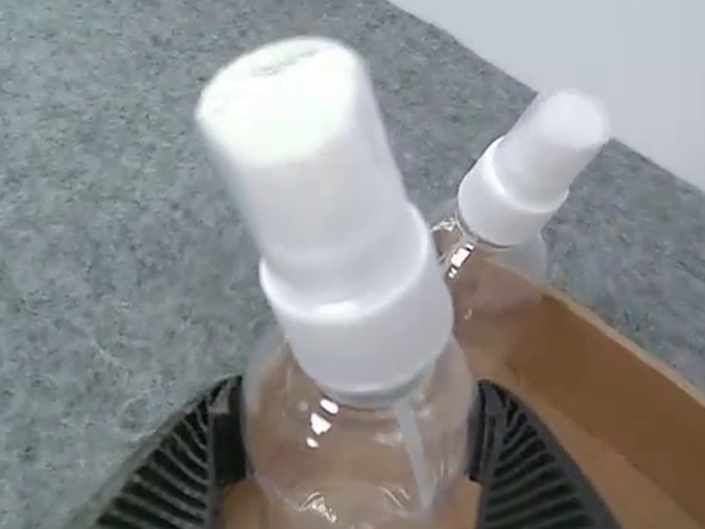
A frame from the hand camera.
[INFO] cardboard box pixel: (x=635, y=397)
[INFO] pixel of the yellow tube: No yellow tube in view
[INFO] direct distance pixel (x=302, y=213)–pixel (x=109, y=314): 22.1 cm
